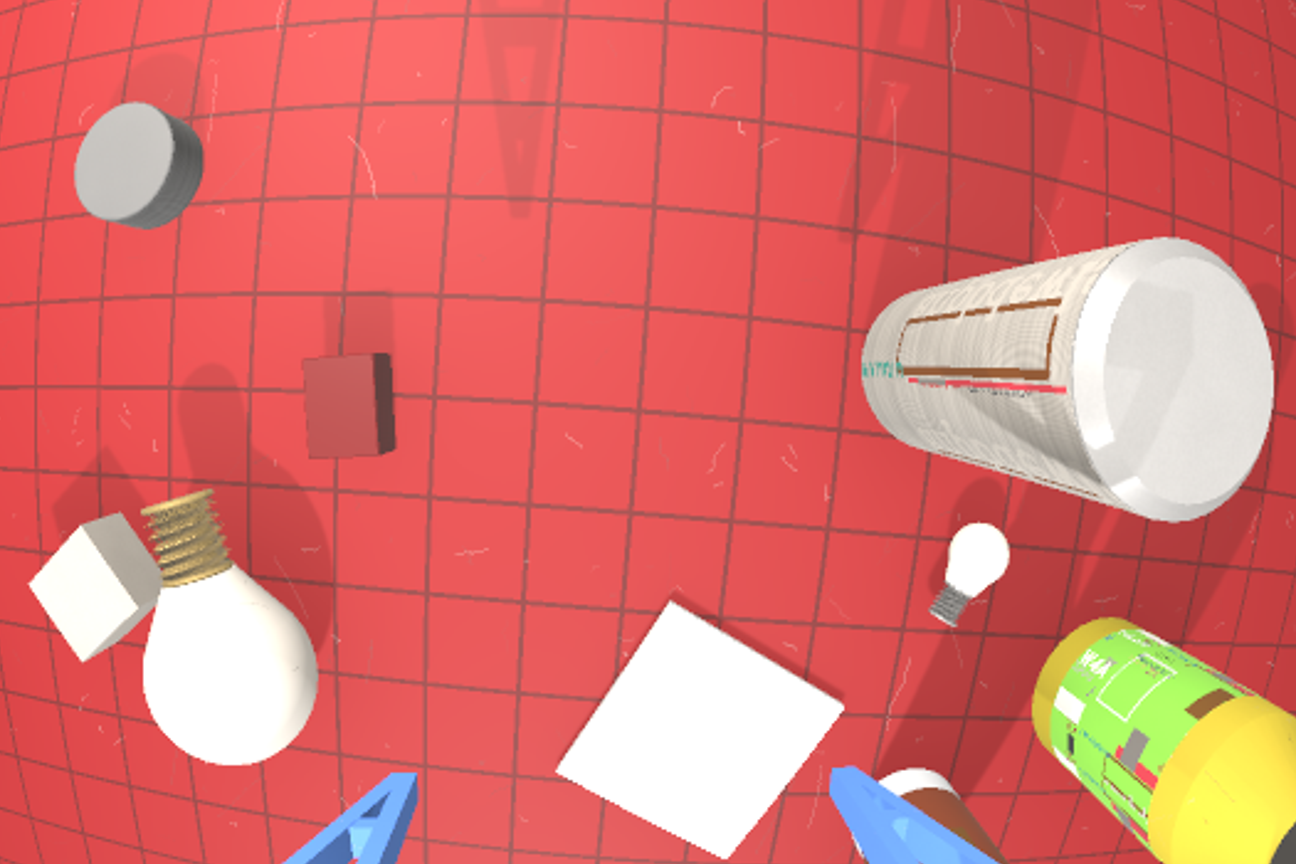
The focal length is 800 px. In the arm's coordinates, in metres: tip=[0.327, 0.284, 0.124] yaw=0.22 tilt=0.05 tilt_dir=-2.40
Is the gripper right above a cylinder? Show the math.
Cylinder: at (139, 166)
Going straight down, the gripper lands at: (622, 611)
Gap right in the picture ≈ -0.158 m
Gap up in the picture ≈ 0.154 m
Picture right, in the arm's axes = (cos(yaw), sin(yaw)) = (cos(0.22), sin(0.22)) = (0.976, 0.218)
Picture up, in the arm's axes = (-sin(yaw), cos(yaw)) = (-0.218, 0.976)
Move = gap right × picture right + gap up × picture up = -0.158 × (0.976, 0.218) + 0.154 × (-0.218, 0.976) = (-0.188, 0.116) m
Target = tip + move = (0.327, 0.284) + (-0.188, 0.116) = (0.139, 0.400) m
Length of the move = √((-0.188)² + 0.116²) = 0.221 m
Lined up (within 0.02 m)? 0.221 ≥ 0.02, so no
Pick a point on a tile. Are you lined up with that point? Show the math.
Tile: at (699, 734)
Going straight down, the gripper lands at: (622, 611)
Gap right in the picture ≈ 0.027 m
Gap up in the picture ≈ -0.043 m
Picture right, in the arm's axes = (cos(yaw), sin(yaw)) = (cos(0.22), sin(0.22)) = (0.976, 0.218)
Picture up, in the arm's axes = (-sin(yaw), cos(yaw)) = (-0.218, 0.976)
Move = gap right × picture right + gap up × picture up = 0.027 × (0.976, 0.218) + (-0.043) × (-0.218, 0.976) = (0.036, -0.036) m
Target = tip + move = (0.327, 0.284) + (0.036, -0.036) = (0.363, 0.248) m
Length of the move = √(0.036² + (-0.036)²) = 0.051 m
Lined up (within 0.02 m)? 0.051 ≥ 0.02, so no
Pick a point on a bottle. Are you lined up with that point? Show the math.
Bottle: at (1196, 766)
Going straight down, the gripper lands at: (622, 611)
Gap right in the picture ≈ 0.161 m
Gap up in the picture ≈ -0.020 m
Picture right, in the arm's axes = (cos(yaw), sin(yaw)) = (cos(0.22), sin(0.22)) = (0.976, 0.218)
Picture up, in the arm's axes = (-sin(yaw), cos(yaw)) = (-0.218, 0.976)
Move = gap right × picture right + gap up × picture up = 0.161 × (0.976, 0.218) + (-0.020) × (-0.218, 0.976) = (0.161, 0.016) m
Target = tip + move = (0.327, 0.284) + (0.161, 0.016) = (0.488, 0.300) m
Length of the move = √(0.161² + 0.016²) = 0.162 m
Lined up (within 0.02 m)? 0.162 ≥ 0.02, so no
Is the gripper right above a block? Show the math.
Block: at (349, 406)
Going straight down, the gripper lands at: (622, 611)
Gap right in the picture ≈ -0.083 m
Gap up in the picture ≈ 0.070 m
Picture right, in the arm's axes = (cos(yaw), sin(yaw)) = (cos(0.22), sin(0.22)) = (0.976, 0.218)
Picture up, in the arm's axes = (-sin(yaw), cos(yaw)) = (-0.218, 0.976)
Move = gap right × picture right + gap up × picture up = -0.083 × (0.976, 0.218) + 0.070 × (-0.218, 0.976) = (-0.096, 0.050) m
Target = tip + move = (0.327, 0.284) + (-0.096, 0.050) = (0.231, 0.334) m
Length of the move = √((-0.096)² + 0.050²) = 0.108 m
Lined up (within 0.02 m)? 0.108 ≥ 0.02, so no
